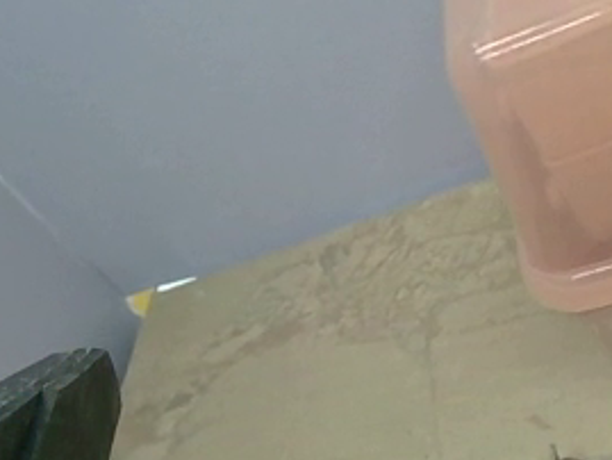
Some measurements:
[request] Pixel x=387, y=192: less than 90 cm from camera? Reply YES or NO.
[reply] YES
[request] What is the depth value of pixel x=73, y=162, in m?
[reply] Looks like 0.649 m.
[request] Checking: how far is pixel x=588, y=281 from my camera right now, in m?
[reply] I'd estimate 0.333 m.
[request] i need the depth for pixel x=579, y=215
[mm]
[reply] The depth is 323 mm.
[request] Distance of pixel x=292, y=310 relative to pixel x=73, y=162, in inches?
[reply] approx 6.8 in
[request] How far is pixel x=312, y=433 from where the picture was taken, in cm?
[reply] It's about 52.5 cm away.
